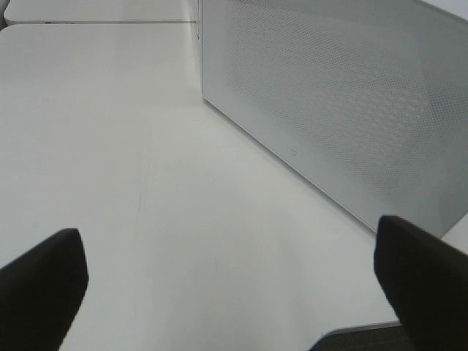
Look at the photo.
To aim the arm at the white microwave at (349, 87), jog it 10.9 centimetres to the right and 1.7 centimetres up.
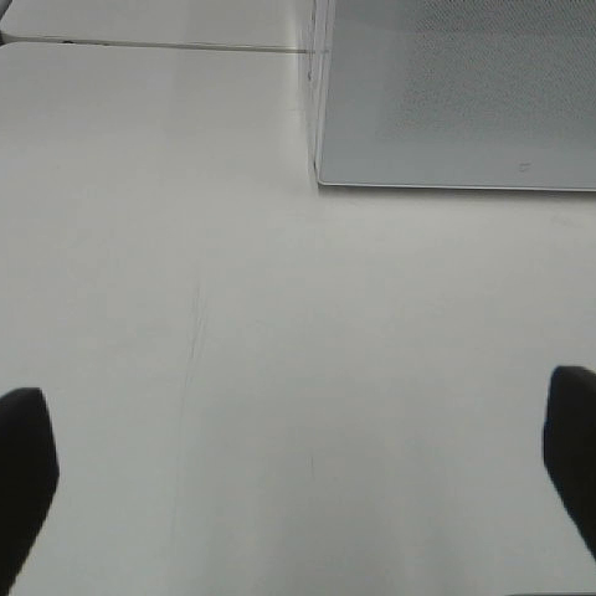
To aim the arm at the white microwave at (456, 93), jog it 11.8 centimetres to the right and 3.4 centimetres up.
